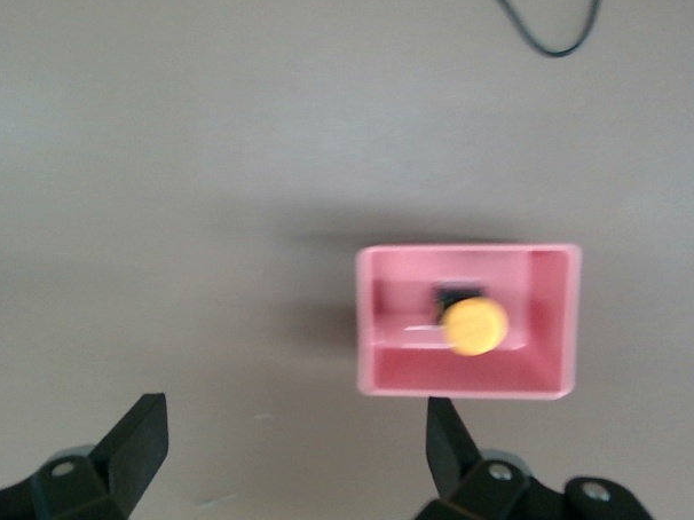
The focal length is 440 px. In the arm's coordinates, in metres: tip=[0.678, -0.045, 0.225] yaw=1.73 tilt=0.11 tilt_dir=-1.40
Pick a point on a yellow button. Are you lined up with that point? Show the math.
Yellow button: pixel (476, 322)
Going straight down, the gripper lands at: (345, 284)
Offset right in the image ≈ 0.096 m
Offset up in the image ≈ -0.010 m
Image right, in the arm's axes = (cos(yaw), sin(yaw)) = (cos(1.73), sin(1.73)) = (-0.159, 0.987)
Image up, in the arm's axes = (-sin(yaw), cos(yaw)) = (-0.987, -0.159)
Move = offset right * image right + offset up * image up = 0.096 * (-0.159, 0.987) + (-0.010) * (-0.987, -0.159) = (-0.005, 0.096) m
Target = tip + move = (0.678, -0.045) + (-0.005, 0.096) = (0.673, 0.051) m
Distance to move = sqrt((-0.005)^2 + 0.096^2) = 0.096 m
Lined up (within 0.02 m)? 0.096 >= 0.02, so no
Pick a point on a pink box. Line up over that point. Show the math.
Pink box: pixel (408, 359)
Going straight down, the gripper lands at: (345, 284)
Offset right in the image ≈ 0.053 m
Offset up in the image ≈ -0.059 m
Image right, in the arm's axes = (cos(yaw), sin(yaw)) = (cos(1.73), sin(1.73)) = (-0.159, 0.987)
Image up, in the arm's axes = (-sin(yaw), cos(yaw)) = (-0.987, -0.159)
Move = offset right * image right + offset up * image up = 0.053 * (-0.159, 0.987) + (-0.059) * (-0.987, -0.159) = (0.050, 0.062) m
Target = tip + move = (0.678, -0.045) + (0.050, 0.062) = (0.728, 0.017) m
Distance to move = sqrt(0.050^2 + 0.062^2) = 0.080 m
Lined up already (within 0.02 m)? 0.080 >= 0.02, so no
